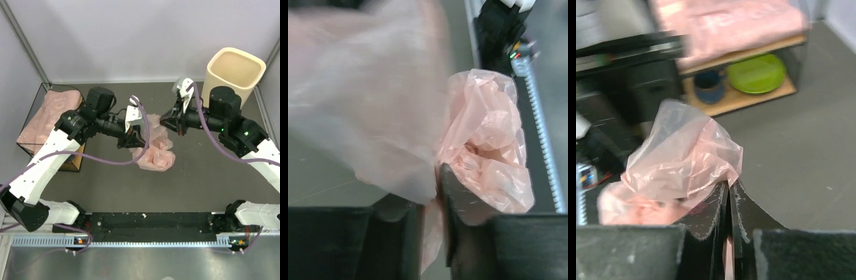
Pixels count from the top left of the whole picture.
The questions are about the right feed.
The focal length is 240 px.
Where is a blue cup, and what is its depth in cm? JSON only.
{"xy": [708, 85], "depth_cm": 61.2}
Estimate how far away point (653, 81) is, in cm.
14.0
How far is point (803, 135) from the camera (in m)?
0.584
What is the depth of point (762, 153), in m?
0.569
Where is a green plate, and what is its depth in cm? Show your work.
Location: (757, 73)
Edges: (730, 84), (785, 67)
Apparent span = √((785 − 730)² + (84 − 67)²) = 58 px
Actual span ≈ 15.7 cm
Distance = focal length × actual span / apparent span = 240 × 15.7 / 58 = 65.0 cm
